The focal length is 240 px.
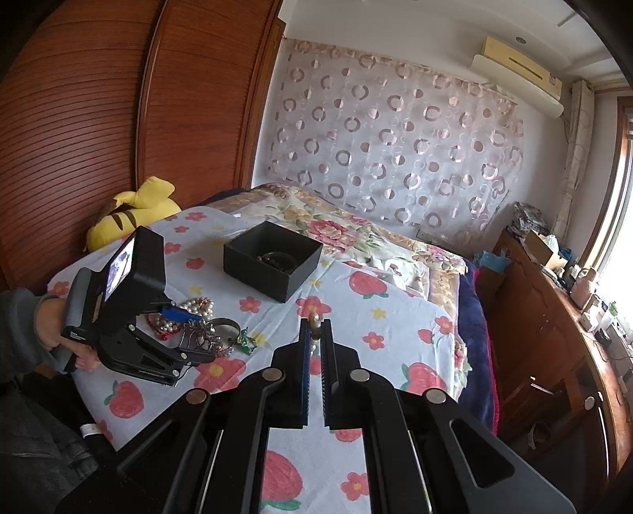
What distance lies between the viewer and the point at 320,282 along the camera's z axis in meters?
0.445

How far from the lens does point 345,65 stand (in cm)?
159.2

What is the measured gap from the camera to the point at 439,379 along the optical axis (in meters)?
0.306

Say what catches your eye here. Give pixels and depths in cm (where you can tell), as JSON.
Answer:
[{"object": "yellow plush toy", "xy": [135, 213], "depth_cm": 66.1}, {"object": "dark bracelet", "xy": [277, 259]}]

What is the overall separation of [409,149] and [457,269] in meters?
1.174

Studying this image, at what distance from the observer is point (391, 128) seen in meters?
1.753

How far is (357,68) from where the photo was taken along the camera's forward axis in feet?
5.178

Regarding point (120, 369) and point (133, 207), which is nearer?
point (120, 369)

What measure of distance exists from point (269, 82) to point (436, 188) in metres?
1.863

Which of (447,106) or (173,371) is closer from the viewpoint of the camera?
(173,371)

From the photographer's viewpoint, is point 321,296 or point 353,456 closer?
point 353,456

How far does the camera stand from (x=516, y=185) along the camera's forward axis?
1481 mm

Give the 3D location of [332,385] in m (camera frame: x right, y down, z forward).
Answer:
(0.006, 0.041, 0.077)

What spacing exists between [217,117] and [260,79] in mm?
408

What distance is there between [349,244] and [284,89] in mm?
1794

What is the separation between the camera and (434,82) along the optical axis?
1398 mm

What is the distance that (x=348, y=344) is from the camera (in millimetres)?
337

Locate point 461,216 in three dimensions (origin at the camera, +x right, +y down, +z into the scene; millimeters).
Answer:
(1271, -441, 1818)
